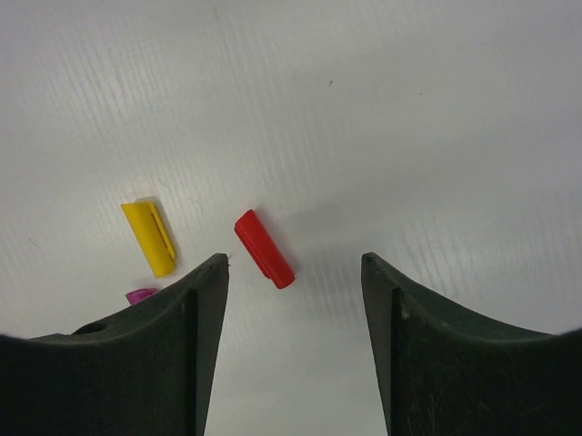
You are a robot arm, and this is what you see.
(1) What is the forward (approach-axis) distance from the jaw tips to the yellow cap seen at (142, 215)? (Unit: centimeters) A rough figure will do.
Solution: 3 cm
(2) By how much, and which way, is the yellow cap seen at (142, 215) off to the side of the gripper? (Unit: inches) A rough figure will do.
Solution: left 3 in
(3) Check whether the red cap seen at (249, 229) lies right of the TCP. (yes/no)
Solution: no
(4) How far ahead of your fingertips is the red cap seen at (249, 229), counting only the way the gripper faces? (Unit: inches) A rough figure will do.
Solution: 1 in
